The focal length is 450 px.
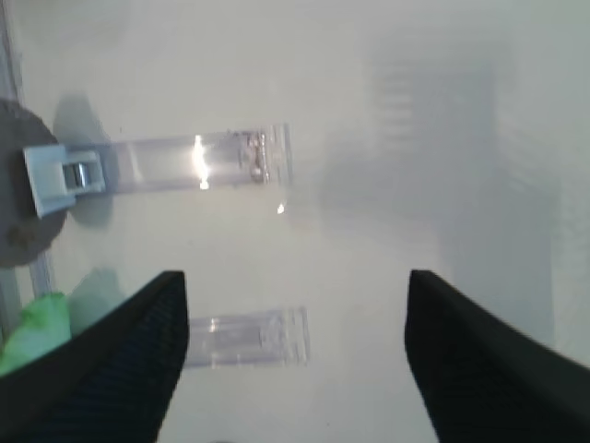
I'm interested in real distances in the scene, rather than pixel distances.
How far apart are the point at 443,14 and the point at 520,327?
0.20 m

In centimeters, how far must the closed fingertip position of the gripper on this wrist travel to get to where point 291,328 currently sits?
18.9

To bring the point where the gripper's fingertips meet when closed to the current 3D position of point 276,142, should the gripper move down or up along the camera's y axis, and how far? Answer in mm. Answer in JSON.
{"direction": "up", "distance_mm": 66}

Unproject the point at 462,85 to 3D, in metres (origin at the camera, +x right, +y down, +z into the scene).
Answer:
(0.099, -0.074, 0.273)

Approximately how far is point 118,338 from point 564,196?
28.4 cm

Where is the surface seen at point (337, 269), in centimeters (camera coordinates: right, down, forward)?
(2.6, 4.1, 29.5)

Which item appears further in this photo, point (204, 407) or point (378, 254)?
point (204, 407)

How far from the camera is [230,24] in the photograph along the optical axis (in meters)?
0.27

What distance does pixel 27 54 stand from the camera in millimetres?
280

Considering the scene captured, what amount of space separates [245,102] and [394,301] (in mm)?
160

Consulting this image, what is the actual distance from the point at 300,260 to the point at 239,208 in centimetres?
5.3

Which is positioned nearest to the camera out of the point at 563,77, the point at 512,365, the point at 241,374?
the point at 512,365

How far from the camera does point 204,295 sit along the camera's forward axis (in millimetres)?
301

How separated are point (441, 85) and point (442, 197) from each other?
0.226 ft

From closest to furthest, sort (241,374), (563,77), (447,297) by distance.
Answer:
(447,297) → (563,77) → (241,374)

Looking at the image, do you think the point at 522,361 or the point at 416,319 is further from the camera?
the point at 416,319

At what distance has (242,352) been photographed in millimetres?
306

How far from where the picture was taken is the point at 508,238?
28.8 cm

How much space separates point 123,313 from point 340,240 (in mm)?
208

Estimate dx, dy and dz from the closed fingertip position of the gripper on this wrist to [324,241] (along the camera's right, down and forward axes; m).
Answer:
(0.018, -0.003, 0.170)

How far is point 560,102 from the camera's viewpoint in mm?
273

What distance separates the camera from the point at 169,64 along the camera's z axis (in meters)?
0.28

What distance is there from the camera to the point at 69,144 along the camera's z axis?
0.941 feet

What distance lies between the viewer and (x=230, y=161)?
0.936 ft

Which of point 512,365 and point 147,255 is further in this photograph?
point 147,255

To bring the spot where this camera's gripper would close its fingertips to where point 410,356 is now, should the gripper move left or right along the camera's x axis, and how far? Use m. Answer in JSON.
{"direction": "right", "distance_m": 0.030}

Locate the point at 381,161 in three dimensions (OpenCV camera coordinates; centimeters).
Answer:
(5.2, -2.9, 28.2)
